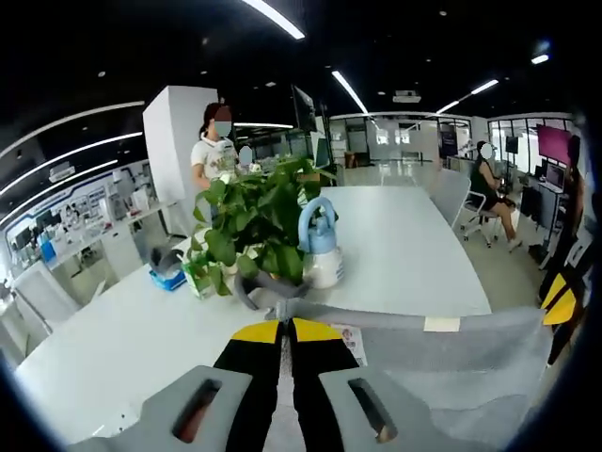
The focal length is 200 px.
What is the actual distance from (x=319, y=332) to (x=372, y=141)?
6649 mm

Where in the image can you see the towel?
[442, 363]

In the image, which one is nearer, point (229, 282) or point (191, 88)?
point (229, 282)

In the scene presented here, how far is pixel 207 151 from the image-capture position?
1.22 m

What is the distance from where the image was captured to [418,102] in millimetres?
4386

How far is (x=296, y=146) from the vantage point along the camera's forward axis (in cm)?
541.7

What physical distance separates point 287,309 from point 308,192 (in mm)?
334

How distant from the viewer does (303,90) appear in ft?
4.54

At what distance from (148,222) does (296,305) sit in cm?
398.8

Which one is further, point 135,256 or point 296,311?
point 135,256

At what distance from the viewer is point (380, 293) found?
0.40 meters

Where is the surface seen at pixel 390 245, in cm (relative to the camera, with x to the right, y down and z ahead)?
(31.1, 5.2, 58.6)

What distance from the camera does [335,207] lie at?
1.02 meters

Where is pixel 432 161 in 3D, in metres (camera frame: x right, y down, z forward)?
(4.369, -2.130, 4.918)

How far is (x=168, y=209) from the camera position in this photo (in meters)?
2.97

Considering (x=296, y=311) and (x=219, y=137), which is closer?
(x=296, y=311)

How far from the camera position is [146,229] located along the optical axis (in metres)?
2.97

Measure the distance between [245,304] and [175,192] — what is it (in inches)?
116.59
